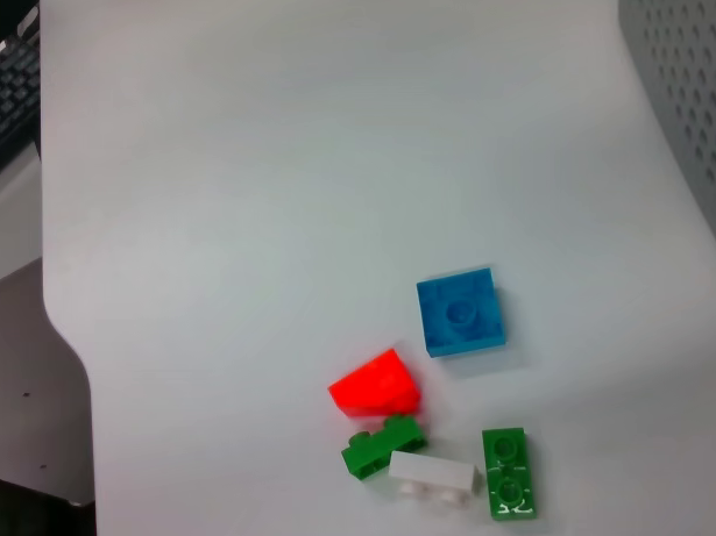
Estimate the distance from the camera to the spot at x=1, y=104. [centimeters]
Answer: Estimated at 72.8 cm.
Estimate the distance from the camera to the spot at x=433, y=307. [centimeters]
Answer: Estimated at 29.2 cm.
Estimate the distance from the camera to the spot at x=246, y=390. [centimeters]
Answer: Estimated at 30.9 cm.
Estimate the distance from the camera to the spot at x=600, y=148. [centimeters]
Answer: Estimated at 31.2 cm.
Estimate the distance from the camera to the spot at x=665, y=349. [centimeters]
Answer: Estimated at 26.7 cm.
